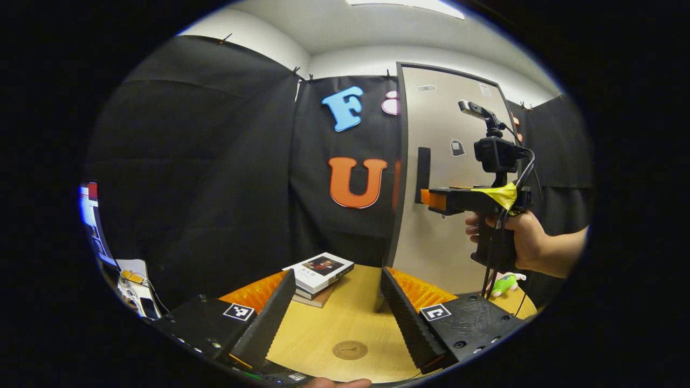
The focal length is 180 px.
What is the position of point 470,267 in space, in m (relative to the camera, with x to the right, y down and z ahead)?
(0.357, 0.229, 0.348)

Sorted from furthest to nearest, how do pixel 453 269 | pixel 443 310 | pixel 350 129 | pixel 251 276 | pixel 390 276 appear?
pixel 350 129
pixel 251 276
pixel 453 269
pixel 390 276
pixel 443 310

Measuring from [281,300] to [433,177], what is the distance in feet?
1.289

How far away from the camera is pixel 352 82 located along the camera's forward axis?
90.7 centimetres

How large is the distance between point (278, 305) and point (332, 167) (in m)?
0.876

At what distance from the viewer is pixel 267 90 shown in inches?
27.89

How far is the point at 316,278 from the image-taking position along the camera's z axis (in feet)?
1.691

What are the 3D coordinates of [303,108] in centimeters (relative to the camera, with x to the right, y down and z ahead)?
(-26.3, -64.0, 96.1)

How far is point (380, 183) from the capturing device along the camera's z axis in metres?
0.863

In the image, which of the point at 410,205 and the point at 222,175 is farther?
the point at 222,175

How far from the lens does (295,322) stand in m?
0.376

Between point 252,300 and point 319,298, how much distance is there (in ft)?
1.722

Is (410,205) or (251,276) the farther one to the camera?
(251,276)

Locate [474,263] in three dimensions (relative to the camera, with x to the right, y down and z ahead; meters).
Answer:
(0.365, 0.217, 0.346)

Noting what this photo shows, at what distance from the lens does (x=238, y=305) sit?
0.067m

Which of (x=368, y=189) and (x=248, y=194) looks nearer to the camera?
(x=248, y=194)

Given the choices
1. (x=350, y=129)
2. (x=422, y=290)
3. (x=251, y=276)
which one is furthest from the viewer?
(x=350, y=129)

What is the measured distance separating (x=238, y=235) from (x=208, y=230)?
157 millimetres

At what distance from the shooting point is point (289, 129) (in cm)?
90.1

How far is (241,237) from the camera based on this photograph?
26.59 inches

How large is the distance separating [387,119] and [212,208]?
1.005 metres

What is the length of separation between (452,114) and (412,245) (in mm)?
402

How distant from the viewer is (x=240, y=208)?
67.5 centimetres
